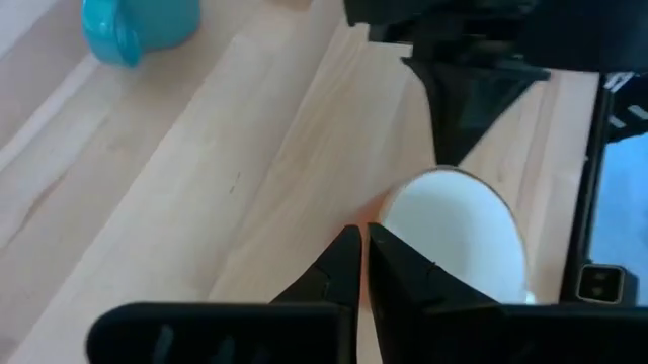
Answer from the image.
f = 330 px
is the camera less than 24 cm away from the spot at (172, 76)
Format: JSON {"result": false}
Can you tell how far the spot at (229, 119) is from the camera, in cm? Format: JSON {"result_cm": 31.7}
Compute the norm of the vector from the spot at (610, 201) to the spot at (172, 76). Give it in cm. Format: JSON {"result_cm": 61.0}
